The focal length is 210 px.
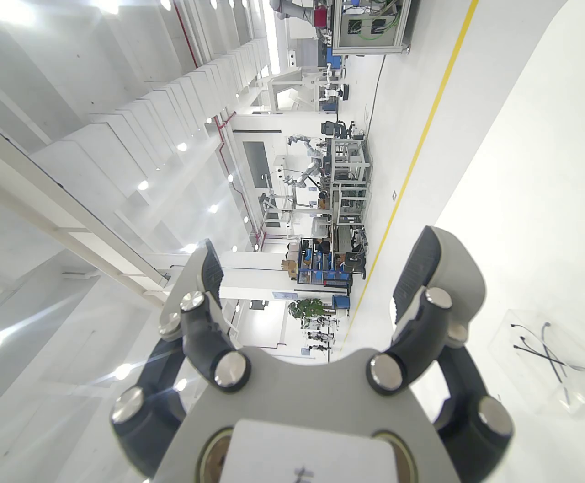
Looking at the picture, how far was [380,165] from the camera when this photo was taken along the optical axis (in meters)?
3.478

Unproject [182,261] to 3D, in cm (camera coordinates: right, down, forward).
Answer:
(-385.2, 107.5, 610.9)

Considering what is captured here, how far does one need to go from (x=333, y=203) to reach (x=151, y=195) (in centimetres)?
445.4

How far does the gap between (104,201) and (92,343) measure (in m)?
3.041

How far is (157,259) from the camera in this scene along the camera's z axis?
558.8cm

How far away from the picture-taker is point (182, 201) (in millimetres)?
5758

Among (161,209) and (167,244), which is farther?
(167,244)

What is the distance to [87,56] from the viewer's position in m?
3.483

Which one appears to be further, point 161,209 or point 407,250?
point 161,209

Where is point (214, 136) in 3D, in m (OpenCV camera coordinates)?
(-3.034, -2.815, 6.415)

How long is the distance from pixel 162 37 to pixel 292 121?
3.662 metres

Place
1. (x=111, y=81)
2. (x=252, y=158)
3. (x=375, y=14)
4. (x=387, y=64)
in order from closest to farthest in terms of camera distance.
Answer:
1. (x=375, y=14)
2. (x=387, y=64)
3. (x=111, y=81)
4. (x=252, y=158)

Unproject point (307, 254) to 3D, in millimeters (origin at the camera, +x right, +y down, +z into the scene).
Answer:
(-78, 807, 5832)

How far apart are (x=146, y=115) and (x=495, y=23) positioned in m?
5.450

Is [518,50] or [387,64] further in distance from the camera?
[387,64]

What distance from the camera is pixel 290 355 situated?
6819 mm

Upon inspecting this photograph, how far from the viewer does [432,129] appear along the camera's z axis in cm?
188.3

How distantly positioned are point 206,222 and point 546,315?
7350mm

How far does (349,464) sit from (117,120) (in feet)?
18.087

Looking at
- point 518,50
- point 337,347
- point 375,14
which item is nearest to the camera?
point 518,50

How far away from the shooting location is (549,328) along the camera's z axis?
282 millimetres

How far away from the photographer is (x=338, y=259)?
203.75 inches

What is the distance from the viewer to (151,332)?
212.87 inches
